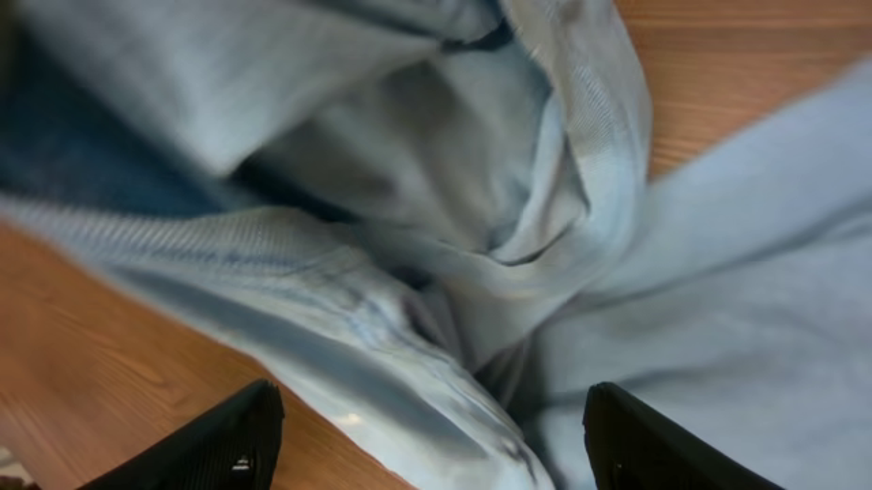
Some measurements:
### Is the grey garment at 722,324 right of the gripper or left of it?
It's right for the grey garment at 722,324.

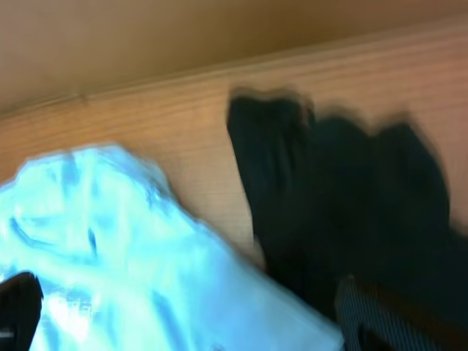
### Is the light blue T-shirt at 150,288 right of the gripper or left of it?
It's left for the light blue T-shirt at 150,288.

